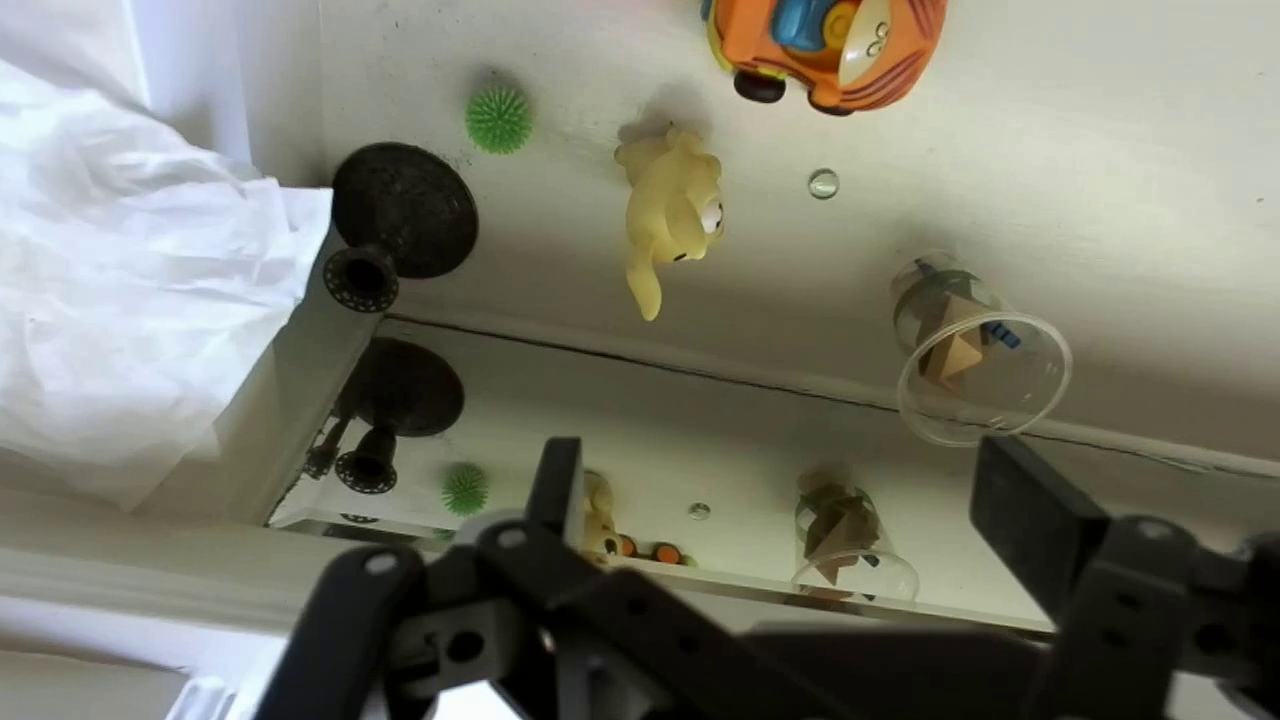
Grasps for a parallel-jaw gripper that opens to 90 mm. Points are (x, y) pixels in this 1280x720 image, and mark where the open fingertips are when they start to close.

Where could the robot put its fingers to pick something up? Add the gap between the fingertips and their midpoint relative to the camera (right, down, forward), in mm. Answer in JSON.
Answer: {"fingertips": [[441, 467], [494, 499]], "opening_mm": 55, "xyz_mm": [-150, 103, 629]}

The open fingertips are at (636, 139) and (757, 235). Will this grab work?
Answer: Yes

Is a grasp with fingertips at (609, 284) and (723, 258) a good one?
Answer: Yes

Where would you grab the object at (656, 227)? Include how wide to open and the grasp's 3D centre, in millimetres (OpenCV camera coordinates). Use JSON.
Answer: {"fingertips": [[602, 242], [719, 263]], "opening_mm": 63, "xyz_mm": [9, -59, 389]}

